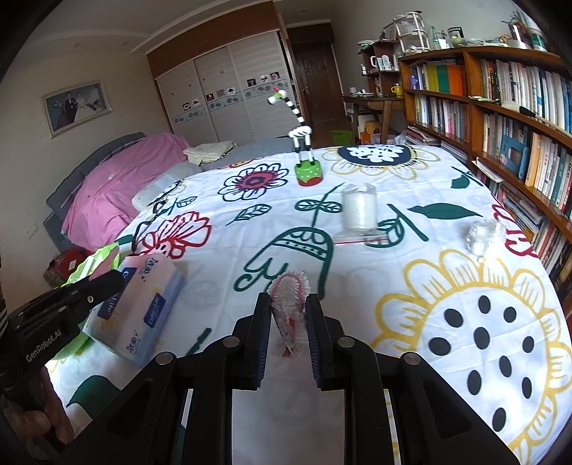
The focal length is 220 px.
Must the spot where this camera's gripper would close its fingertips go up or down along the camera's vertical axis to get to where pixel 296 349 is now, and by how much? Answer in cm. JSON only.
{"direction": "down", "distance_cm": 3.0}

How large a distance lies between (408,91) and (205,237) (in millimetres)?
1672

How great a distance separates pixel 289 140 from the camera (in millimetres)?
2045

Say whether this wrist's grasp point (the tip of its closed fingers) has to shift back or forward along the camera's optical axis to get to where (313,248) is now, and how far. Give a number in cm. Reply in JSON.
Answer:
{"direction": "forward", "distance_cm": 11.1}

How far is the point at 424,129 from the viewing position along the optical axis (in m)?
1.078

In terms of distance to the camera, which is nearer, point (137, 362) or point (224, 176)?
point (137, 362)

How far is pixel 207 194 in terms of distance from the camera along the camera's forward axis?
434 mm

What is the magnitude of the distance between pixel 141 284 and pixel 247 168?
0.371 metres

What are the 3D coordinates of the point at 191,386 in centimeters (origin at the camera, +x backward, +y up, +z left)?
(-5.8, -4.9, 3.2)

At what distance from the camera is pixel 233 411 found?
0.417 ft

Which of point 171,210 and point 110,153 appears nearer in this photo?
point 171,210

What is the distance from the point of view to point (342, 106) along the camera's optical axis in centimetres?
434.0

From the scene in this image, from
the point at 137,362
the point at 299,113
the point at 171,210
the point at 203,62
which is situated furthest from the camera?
the point at 203,62

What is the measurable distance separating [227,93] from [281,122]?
3.426 feet

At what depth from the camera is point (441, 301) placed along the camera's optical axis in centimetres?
15.2

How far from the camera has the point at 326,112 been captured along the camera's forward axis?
444.8 cm

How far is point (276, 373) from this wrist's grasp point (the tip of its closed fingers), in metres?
0.066

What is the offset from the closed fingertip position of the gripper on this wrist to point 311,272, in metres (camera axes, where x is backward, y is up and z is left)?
(-0.087, 0.008, -0.024)

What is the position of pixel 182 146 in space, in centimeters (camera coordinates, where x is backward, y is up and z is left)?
(-215.9, 110.2, 119.0)

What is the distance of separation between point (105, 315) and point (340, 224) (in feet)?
0.942

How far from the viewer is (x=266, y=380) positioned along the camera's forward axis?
0.472ft

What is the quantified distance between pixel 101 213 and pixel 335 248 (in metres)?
1.530

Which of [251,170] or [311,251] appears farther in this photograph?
[251,170]

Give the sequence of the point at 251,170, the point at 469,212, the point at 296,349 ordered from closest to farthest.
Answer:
the point at 296,349 → the point at 469,212 → the point at 251,170

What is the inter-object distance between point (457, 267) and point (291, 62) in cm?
368.3

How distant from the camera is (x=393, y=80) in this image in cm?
147.9

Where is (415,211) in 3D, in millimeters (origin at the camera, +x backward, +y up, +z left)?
(-243, 39, -163)
